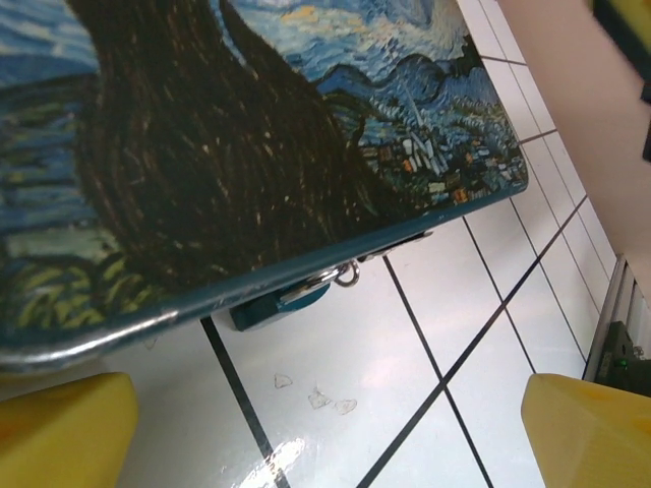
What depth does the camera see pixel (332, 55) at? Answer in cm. 8.4
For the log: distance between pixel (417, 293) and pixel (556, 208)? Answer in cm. 30.8
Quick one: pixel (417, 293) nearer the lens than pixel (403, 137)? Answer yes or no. no
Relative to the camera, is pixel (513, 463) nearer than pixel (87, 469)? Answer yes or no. no
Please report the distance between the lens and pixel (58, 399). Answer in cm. 7.8
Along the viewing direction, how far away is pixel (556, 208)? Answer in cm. 43.1
